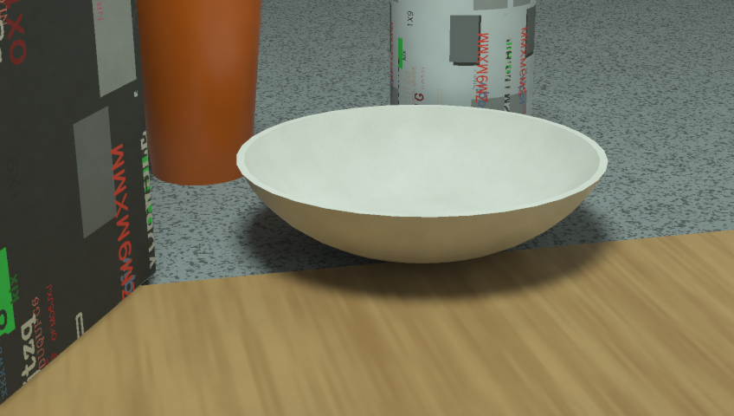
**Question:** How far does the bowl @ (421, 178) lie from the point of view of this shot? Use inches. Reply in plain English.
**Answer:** I'd estimate 20.8 inches.

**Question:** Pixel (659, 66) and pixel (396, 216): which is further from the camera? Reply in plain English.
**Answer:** Pixel (659, 66), by depth.

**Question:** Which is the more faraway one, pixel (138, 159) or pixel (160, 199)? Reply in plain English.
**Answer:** Pixel (160, 199) is farther.

